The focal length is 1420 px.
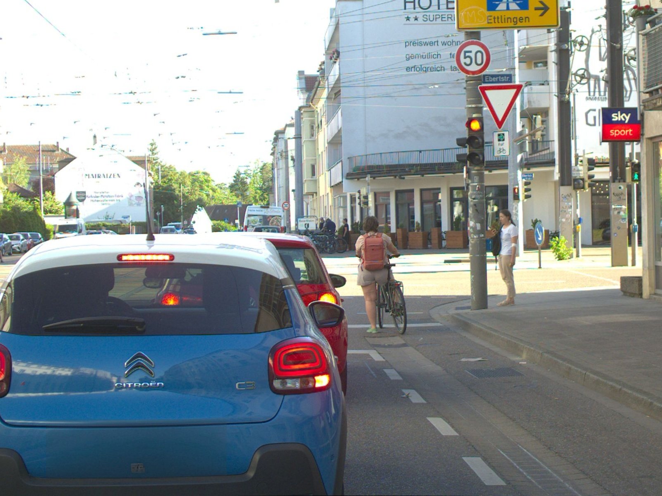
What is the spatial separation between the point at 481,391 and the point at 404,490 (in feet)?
16.7

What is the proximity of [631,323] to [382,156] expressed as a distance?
56191 millimetres

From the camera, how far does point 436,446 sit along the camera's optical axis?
32.6ft

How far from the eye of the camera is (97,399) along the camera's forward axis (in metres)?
5.60

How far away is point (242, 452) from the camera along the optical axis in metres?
5.54

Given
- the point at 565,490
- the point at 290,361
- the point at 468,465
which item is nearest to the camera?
the point at 290,361

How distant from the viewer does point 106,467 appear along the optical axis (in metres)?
5.54

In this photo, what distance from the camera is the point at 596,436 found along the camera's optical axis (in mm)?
10165

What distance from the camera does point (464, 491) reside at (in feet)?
27.0

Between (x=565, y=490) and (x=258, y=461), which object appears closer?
(x=258, y=461)

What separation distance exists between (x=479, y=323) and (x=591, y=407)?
866cm

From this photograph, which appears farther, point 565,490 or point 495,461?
point 495,461

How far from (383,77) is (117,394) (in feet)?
226

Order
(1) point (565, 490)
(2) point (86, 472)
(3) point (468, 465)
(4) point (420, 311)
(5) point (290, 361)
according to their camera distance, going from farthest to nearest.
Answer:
(4) point (420, 311)
(3) point (468, 465)
(1) point (565, 490)
(5) point (290, 361)
(2) point (86, 472)

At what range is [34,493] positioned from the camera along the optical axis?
18.3 ft

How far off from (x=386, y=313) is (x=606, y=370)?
728 cm

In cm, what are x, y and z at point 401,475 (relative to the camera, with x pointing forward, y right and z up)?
(877, 44, -140)

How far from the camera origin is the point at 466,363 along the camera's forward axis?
15741 mm

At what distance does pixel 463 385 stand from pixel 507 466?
467 centimetres

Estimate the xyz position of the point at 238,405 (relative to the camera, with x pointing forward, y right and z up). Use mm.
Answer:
(5636, -367, -621)

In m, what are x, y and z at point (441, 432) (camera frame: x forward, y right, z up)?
(10.65, 0.83, -1.38)

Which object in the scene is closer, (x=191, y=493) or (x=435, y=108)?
(x=191, y=493)

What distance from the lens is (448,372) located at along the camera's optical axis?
15.1m
